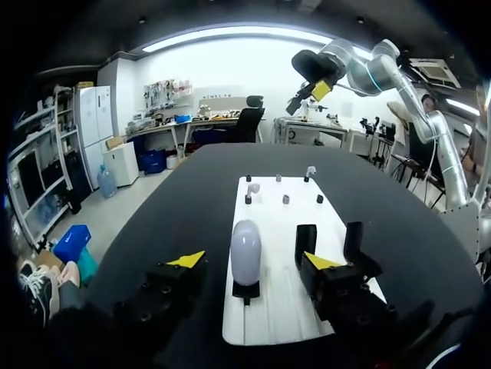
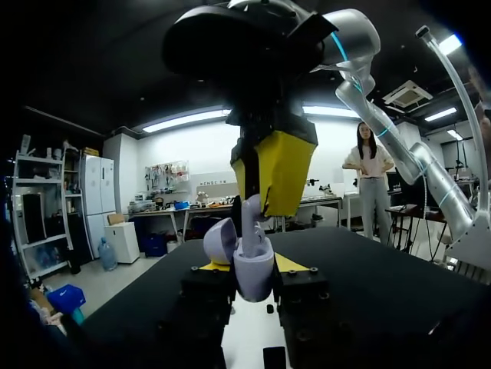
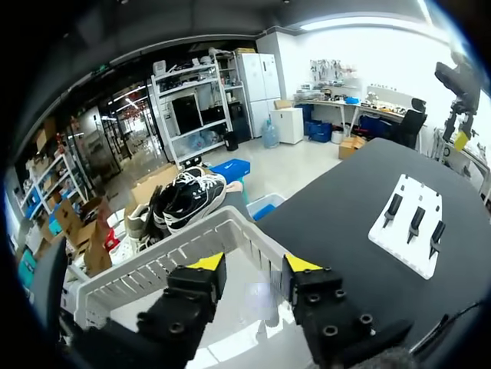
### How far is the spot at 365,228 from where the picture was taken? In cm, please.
24 cm.

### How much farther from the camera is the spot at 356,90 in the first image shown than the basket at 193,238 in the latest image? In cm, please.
13 cm.

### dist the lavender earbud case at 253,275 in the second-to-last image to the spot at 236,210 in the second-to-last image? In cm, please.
185 cm.

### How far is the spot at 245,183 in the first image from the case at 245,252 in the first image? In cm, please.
22 cm.

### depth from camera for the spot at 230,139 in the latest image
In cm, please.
284 cm.

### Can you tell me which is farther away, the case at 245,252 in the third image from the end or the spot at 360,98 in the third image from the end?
The spot at 360,98 in the third image from the end.

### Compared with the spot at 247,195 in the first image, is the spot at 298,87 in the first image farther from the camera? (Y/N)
Y.

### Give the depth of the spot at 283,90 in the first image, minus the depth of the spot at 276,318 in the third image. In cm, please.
238 cm.

